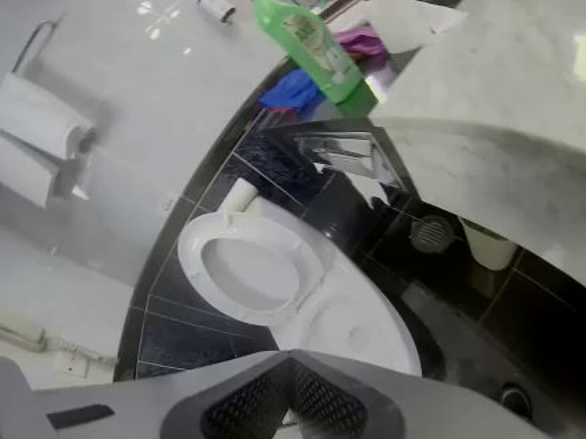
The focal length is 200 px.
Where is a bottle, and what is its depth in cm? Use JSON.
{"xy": [329, 59], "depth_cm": 24.6}
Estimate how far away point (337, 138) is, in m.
0.367
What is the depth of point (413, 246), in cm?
88.2
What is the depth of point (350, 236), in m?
1.086
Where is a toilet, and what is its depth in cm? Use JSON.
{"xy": [256, 263], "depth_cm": 64.2}
